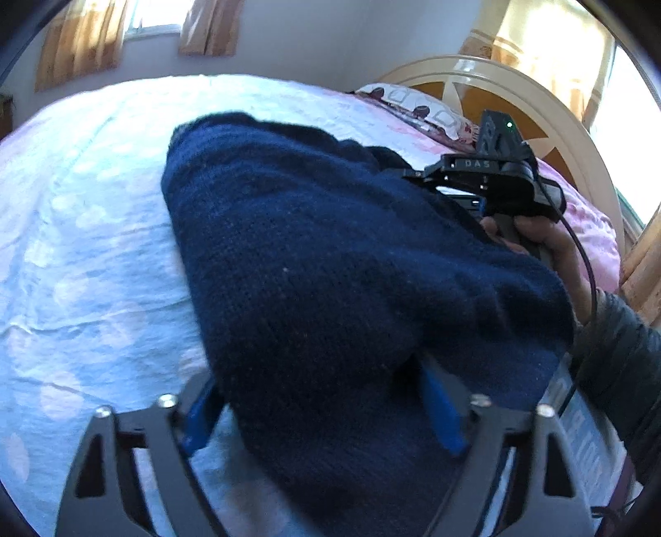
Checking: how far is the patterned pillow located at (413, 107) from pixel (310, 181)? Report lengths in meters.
1.023
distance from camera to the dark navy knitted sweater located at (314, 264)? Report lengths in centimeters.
8.6
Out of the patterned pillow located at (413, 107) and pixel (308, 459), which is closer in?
pixel (308, 459)
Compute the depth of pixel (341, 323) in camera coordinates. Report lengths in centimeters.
8.2
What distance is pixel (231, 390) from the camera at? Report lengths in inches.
3.0
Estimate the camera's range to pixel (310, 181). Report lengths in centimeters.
12.6
